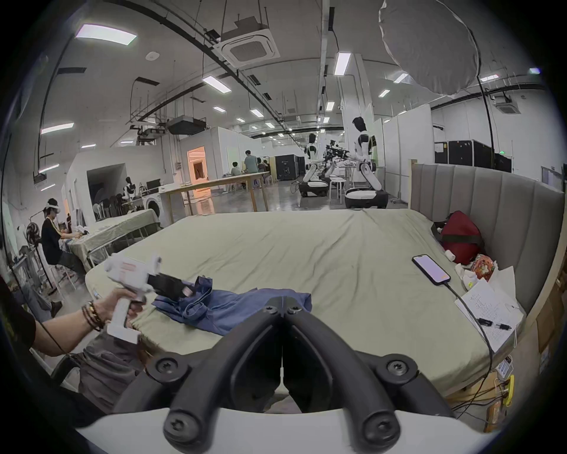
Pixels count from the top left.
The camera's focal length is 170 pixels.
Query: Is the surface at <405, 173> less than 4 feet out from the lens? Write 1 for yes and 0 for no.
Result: 0
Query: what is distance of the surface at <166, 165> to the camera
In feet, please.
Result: 21
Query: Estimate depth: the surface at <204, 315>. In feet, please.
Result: 1
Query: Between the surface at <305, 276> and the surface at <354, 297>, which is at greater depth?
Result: surface at <305, 276>
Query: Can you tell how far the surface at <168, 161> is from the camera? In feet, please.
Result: 21
